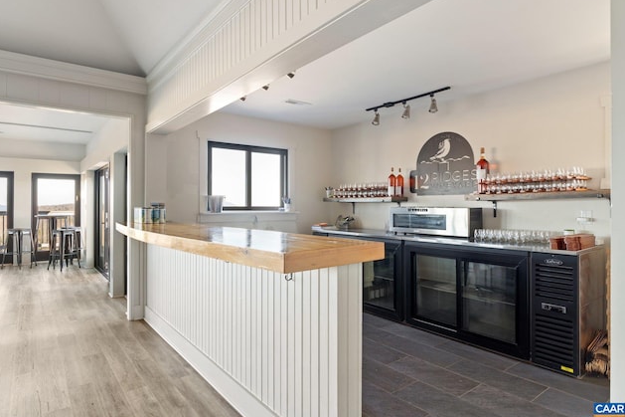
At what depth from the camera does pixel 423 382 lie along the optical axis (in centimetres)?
263

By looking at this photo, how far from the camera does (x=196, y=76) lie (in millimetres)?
2878

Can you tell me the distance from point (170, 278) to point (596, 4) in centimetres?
375

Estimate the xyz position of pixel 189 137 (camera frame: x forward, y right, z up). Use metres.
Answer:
(4.42, -1.51, 0.87)

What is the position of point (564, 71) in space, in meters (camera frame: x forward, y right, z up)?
(3.23, 2.26, 1.23)

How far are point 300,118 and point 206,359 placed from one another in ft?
11.1

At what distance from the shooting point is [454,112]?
4.07 meters

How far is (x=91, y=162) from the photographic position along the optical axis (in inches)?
264

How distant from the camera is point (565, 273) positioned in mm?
2732

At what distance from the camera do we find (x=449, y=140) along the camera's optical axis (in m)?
4.12

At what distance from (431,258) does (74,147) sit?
26.0ft

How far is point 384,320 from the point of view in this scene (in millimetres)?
4097

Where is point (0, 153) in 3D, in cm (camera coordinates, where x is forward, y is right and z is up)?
(716, -622, 109)

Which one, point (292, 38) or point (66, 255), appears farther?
point (66, 255)

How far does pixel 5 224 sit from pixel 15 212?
0.30 m

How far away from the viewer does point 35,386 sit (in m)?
2.50

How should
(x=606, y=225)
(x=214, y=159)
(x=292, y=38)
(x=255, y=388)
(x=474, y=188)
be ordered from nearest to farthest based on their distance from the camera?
(x=292, y=38), (x=255, y=388), (x=606, y=225), (x=474, y=188), (x=214, y=159)

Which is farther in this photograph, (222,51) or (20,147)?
(20,147)

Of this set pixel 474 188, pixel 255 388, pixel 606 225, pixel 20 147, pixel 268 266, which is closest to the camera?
pixel 268 266

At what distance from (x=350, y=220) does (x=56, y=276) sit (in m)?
5.38

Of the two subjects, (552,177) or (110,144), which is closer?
(552,177)

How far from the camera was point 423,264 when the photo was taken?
152 inches

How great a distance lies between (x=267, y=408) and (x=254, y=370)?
0.70 ft
